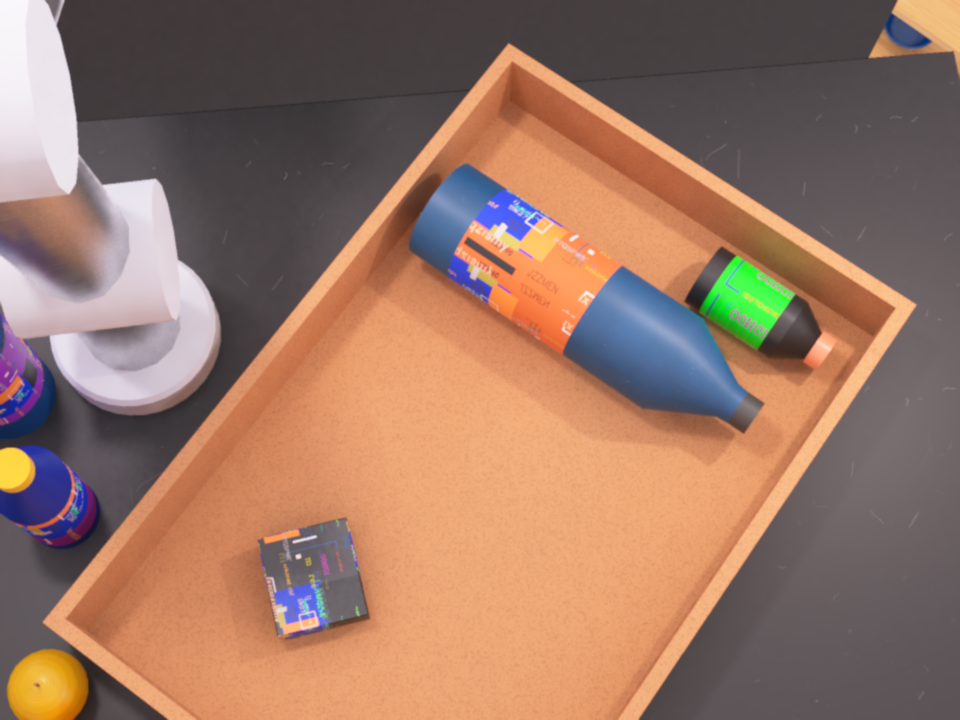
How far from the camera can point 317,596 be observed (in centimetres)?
118.6

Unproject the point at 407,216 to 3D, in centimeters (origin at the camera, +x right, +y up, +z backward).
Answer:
(-6.1, 12.1, -128.6)

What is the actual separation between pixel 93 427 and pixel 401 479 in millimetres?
259

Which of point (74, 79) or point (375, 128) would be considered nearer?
point (375, 128)

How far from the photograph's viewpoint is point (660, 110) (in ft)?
4.430

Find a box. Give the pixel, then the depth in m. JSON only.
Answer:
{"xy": [313, 579], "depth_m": 1.190}

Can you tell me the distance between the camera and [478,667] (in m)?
1.198

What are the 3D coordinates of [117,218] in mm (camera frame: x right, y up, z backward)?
(-244, 95, -1022)

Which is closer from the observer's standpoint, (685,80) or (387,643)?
(387,643)

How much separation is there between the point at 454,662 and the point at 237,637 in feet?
0.567

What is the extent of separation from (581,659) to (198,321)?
1.358ft

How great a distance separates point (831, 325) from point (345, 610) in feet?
1.548

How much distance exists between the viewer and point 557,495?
1.240m

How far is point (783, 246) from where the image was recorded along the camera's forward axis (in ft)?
4.100

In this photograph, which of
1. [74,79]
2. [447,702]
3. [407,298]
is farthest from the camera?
[74,79]

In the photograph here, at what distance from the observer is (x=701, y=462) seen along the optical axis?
1250mm

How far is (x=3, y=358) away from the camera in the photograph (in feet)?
3.706

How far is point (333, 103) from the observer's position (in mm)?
1350
